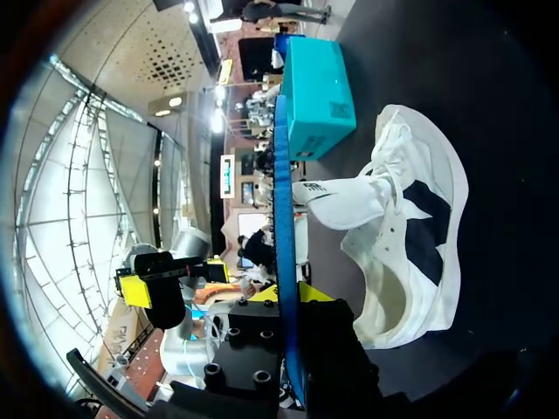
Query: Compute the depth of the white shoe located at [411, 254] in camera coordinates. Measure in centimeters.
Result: 12.7 cm
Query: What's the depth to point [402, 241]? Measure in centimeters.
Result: 13.1 cm
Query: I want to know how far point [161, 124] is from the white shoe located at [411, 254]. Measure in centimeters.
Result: 719.1 cm
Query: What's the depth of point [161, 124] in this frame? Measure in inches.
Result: 181.7 in
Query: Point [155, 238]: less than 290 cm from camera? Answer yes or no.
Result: no
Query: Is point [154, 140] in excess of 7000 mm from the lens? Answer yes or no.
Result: no
